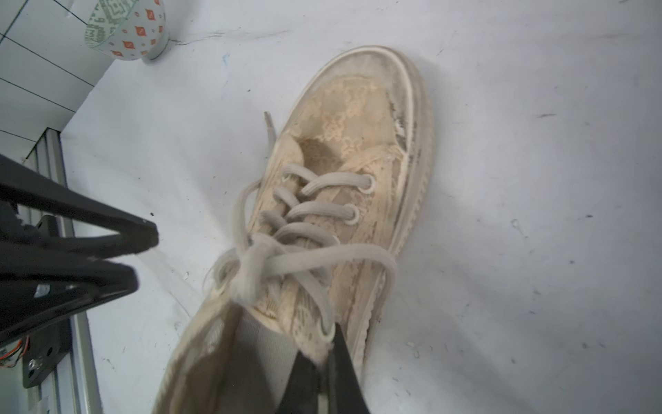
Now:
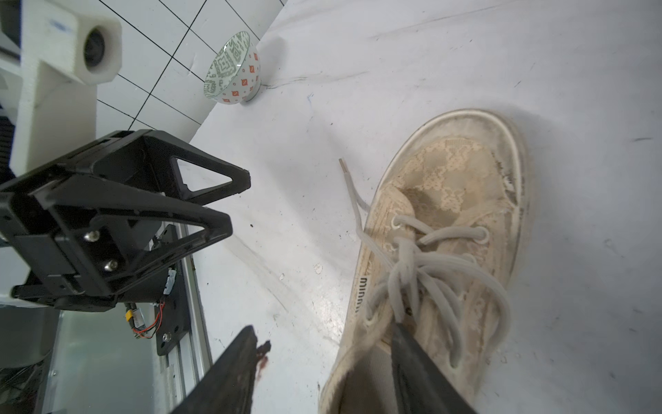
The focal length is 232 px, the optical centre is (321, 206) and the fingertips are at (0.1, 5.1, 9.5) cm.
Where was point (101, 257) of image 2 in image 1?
out of view
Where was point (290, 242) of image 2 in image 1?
[197, 232]
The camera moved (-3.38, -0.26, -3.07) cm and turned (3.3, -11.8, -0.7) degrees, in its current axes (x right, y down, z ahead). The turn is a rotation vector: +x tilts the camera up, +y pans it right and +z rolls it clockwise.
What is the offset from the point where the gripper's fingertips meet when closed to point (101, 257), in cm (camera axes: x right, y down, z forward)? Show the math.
Same point in image 1: out of view, so can't triangulate
Estimated depth ≈ 12.4 cm
Right of the camera ≈ -11.8 cm
Down from the camera ≈ 2.5 cm
From the fingertips = (right, down, depth) - fingertips = (-11.8, 2.5, 12.4) - (0.1, 5.1, 9.5) = (-11.9, -2.6, 2.9) cm
Between the fingers? no
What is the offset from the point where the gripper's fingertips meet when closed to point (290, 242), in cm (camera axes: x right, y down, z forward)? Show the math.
Same point in image 1: (197, 232)
Lens distortion: small
With the camera's turn undone = (197, 232) rotated by (-3.3, 11.8, 0.7) degrees = (252, 242)
Disparity in x = 252 - 290 = -38 px
Pixels from centre = 252 - 321 = -69 px
Depth = (focal length * move right - pixels from centre * move ahead) / disparity = (232 * (-3.38) - (-69) * (-3.07)) / (-38) = (-784.16 - 211.83) / (-38) = -995.99 / (-38) = 26.2 cm
Right of the camera ≈ -3.5 cm
Down from the camera ≈ 3.7 cm
From the fingertips = (right, down, depth) - fingertips = (-3.5, 3.7, 26.2) - (0.1, 5.1, 9.5) = (-3.6, -1.4, 16.7) cm
Between the fingers? no
